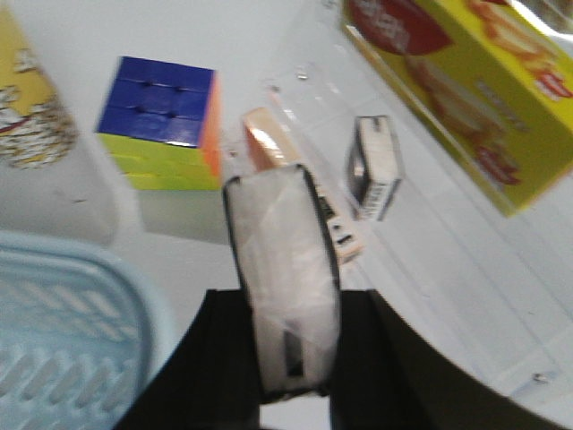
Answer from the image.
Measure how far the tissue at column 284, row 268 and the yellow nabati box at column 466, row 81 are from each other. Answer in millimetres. 222 millimetres
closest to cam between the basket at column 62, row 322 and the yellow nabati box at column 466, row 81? the yellow nabati box
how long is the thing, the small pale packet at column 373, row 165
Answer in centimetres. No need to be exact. 8 centimetres
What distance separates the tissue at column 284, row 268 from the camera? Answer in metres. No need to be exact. 0.09 metres
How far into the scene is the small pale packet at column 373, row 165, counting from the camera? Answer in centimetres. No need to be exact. 31 centimetres
